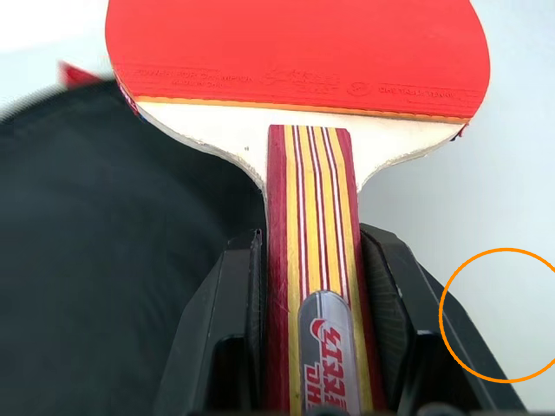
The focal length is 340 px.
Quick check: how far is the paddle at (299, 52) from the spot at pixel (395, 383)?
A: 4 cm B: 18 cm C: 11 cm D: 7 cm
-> C
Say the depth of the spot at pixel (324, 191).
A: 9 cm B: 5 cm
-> A
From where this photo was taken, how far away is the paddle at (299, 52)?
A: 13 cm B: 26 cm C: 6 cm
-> A
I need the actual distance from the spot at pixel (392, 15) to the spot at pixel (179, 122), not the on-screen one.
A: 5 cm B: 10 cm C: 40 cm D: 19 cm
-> B
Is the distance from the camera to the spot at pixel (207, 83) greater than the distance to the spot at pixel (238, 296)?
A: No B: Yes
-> B
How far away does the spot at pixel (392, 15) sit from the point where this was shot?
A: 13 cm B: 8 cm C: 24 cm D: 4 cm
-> A
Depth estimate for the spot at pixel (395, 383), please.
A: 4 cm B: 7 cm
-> B
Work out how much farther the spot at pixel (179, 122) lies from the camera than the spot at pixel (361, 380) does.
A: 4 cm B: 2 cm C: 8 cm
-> A
